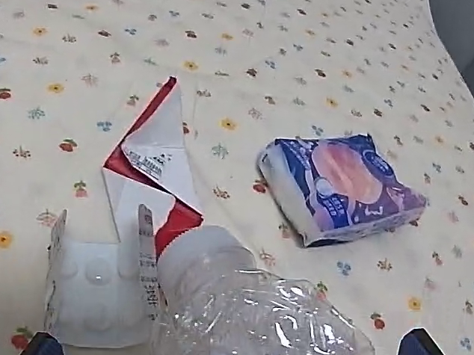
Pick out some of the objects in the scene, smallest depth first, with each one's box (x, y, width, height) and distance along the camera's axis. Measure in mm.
1. white blister pack: [45, 206, 114, 142]; 155 mm
2. red and white packet: [102, 77, 101, 178]; 181 mm
3. blue tissue pack: [259, 135, 168, 111]; 194 mm

